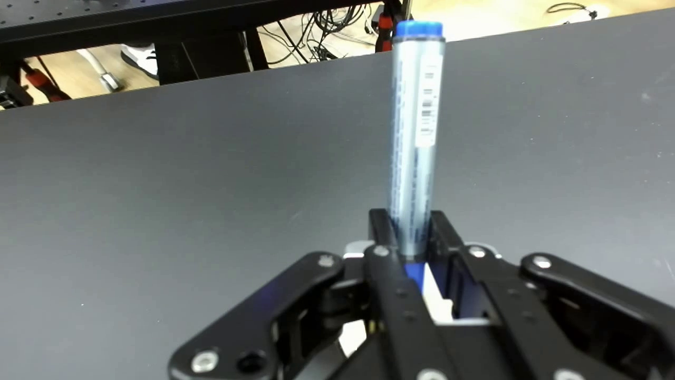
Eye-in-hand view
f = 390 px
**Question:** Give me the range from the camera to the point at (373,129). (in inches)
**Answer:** Maybe 14.7 in.

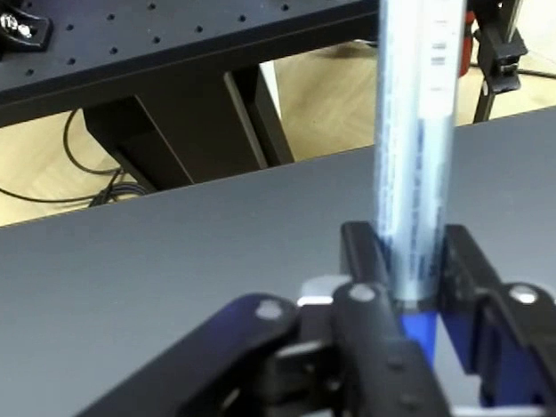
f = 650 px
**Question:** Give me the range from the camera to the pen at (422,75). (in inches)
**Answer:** Maybe 5.5 in.

